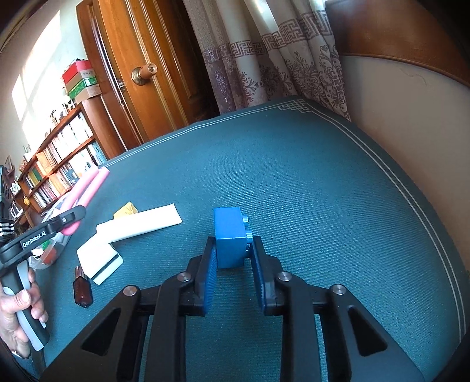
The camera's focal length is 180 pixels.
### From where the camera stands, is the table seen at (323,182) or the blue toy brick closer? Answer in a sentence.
The blue toy brick is closer.

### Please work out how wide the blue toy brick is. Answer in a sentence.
I'd estimate 1.9 cm.

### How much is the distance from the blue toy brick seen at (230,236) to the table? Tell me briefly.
Straight line: 12.5 cm.

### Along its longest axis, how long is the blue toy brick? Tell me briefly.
Estimated 4.4 cm.

